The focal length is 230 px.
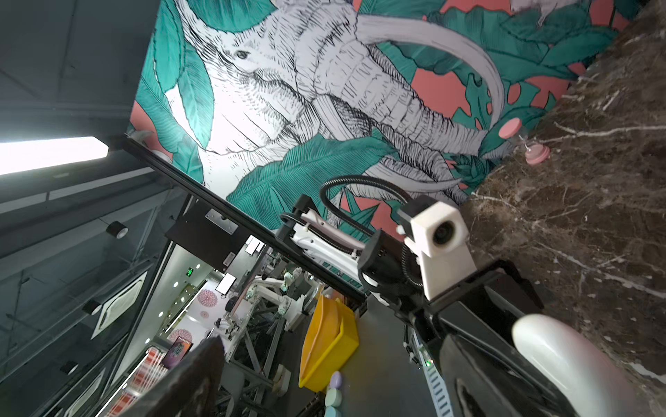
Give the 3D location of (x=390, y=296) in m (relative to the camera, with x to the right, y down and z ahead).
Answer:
(0.074, 0.093, 0.291)

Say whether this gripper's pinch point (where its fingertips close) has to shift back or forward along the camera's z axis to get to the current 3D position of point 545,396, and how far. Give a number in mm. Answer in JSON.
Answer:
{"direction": "forward", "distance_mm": 26}

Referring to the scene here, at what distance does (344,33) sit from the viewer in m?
0.58

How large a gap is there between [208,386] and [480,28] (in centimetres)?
80.0

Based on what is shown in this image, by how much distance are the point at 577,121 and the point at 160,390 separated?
0.74m

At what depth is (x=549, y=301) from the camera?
359 millimetres

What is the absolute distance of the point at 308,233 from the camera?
414mm

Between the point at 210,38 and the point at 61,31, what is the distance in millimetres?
1987

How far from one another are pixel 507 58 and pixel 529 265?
1.614ft

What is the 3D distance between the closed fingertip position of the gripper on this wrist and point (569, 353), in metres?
0.12

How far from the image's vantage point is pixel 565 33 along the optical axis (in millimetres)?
564

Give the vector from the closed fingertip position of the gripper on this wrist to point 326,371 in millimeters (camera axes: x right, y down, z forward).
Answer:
(-11, 404, 633)

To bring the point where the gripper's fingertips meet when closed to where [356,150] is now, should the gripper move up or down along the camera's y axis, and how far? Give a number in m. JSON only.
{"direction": "up", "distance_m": 0.228}

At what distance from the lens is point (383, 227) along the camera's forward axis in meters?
0.77

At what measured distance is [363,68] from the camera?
608mm

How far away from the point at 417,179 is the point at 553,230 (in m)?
0.34

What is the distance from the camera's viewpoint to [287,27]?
0.57 meters

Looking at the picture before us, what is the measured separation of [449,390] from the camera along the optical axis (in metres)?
0.09

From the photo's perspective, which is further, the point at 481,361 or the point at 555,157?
the point at 555,157

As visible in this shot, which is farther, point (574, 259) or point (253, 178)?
point (253, 178)

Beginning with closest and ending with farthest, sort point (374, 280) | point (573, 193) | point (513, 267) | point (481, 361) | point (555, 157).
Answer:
1. point (481, 361)
2. point (513, 267)
3. point (374, 280)
4. point (573, 193)
5. point (555, 157)

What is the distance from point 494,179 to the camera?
608mm

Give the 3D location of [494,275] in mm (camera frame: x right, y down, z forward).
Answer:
(136, 46, 193)

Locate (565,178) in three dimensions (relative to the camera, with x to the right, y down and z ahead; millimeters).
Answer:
(449, -68, 444)

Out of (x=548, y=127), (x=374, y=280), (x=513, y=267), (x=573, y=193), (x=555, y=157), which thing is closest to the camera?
(x=513, y=267)

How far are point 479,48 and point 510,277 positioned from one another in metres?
0.64

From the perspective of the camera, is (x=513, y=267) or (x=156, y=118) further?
(x=156, y=118)
